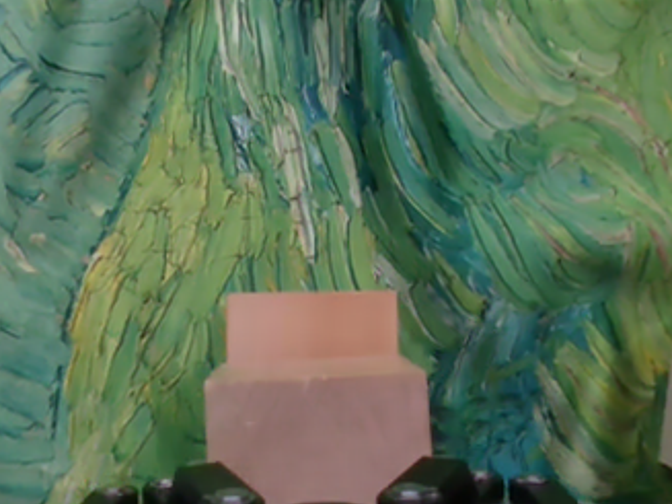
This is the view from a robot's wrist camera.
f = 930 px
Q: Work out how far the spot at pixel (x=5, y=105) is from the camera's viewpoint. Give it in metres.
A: 0.368 m.
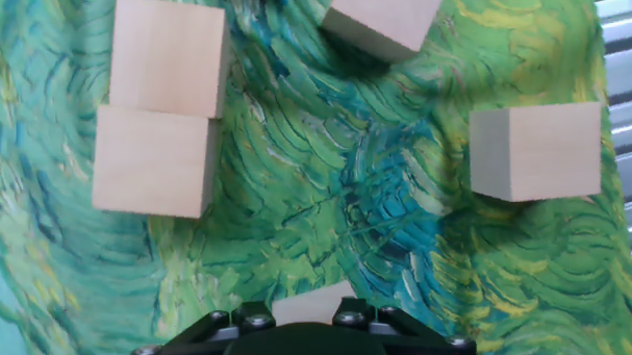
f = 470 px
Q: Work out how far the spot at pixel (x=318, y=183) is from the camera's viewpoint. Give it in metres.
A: 0.247 m.
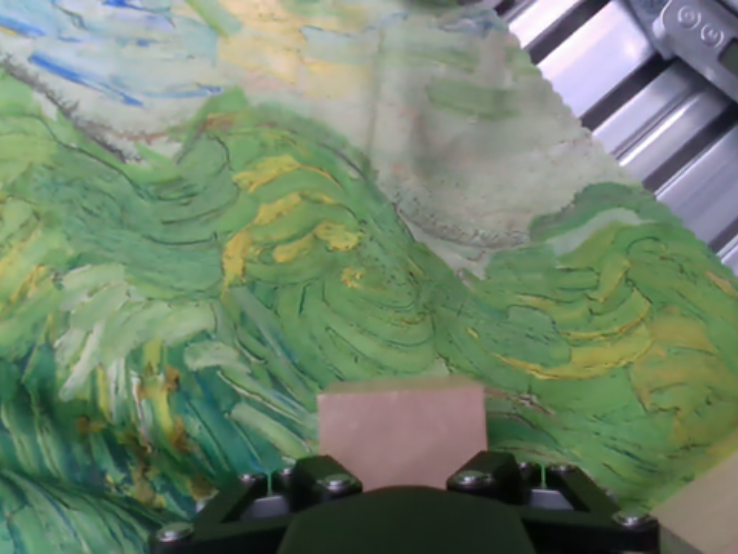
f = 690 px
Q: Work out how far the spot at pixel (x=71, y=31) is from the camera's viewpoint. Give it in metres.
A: 0.306 m.
